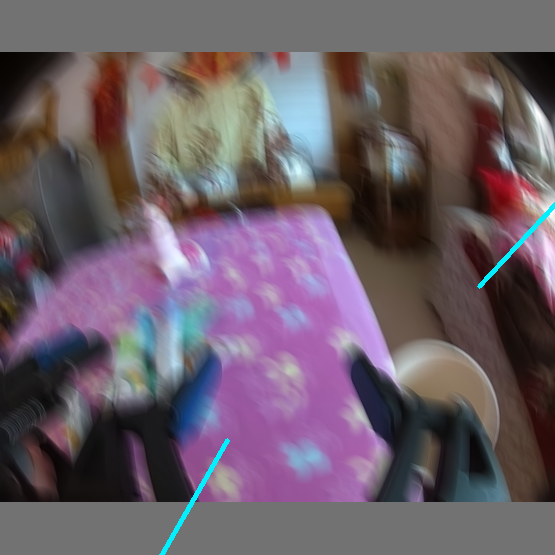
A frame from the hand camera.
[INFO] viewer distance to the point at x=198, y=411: 8.1cm.
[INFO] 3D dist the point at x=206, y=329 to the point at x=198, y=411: 27.1cm.
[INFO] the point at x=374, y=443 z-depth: 17.5cm.
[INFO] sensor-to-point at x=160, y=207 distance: 130.9cm.
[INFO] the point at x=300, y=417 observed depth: 21.5cm.
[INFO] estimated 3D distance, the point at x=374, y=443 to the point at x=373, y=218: 144.6cm.
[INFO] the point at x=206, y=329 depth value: 33.8cm.
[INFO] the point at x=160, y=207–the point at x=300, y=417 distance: 163.6cm.
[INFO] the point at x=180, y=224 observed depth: 140.3cm.
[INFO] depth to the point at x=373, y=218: 131.3cm.
